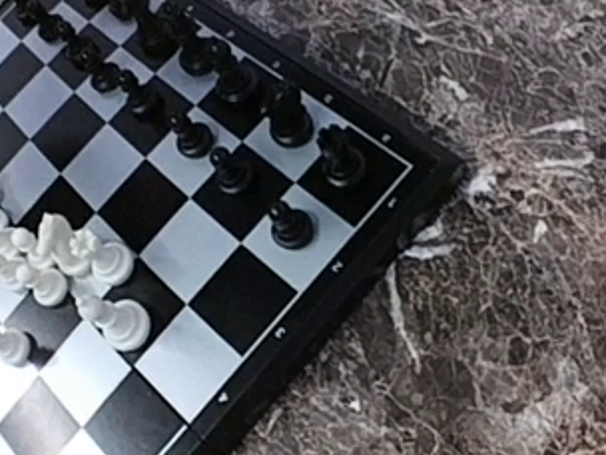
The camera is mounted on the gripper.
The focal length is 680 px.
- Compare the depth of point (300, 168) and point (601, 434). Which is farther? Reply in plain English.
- My answer is point (300, 168).
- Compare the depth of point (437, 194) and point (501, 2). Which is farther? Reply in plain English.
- My answer is point (501, 2).
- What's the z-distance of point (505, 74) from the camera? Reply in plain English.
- 28.2 cm from the camera.
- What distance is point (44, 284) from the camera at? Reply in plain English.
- Estimated at 27.3 cm.
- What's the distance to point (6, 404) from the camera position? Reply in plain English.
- The depth is 26.4 cm.
